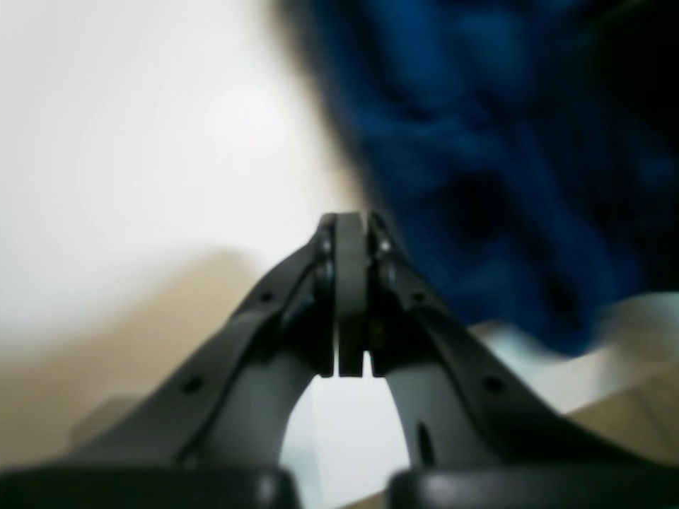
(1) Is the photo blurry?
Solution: Yes, it's quite blurry.
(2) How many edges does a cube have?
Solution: Twelve edges.
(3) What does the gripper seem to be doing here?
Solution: Probably handling fabric or clothing.
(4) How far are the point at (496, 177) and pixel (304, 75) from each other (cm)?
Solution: 9.9 centimetres
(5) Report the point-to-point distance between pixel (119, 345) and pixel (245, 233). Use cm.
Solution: 6.3 centimetres
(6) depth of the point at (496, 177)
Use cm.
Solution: 18.2 centimetres
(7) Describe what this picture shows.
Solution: A blurry close-up from a gripper's camera shows its dark jaws in front of a crumpled dark blue cloth on a pale surface.
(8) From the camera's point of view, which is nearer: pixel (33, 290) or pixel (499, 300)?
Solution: Pixel (33, 290)
